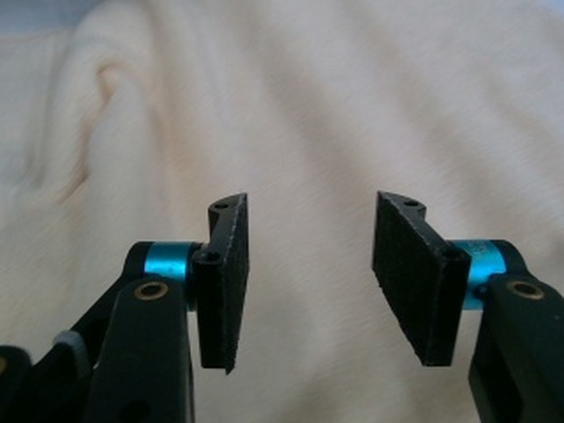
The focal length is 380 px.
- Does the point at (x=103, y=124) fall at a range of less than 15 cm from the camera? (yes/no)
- no
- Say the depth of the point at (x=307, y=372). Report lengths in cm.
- 15.8 cm
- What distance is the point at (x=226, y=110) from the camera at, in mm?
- 232 mm
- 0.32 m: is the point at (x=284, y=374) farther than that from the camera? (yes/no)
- no
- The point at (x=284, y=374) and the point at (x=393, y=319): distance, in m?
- 0.055 m
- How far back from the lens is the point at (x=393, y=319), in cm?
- 17.3 cm
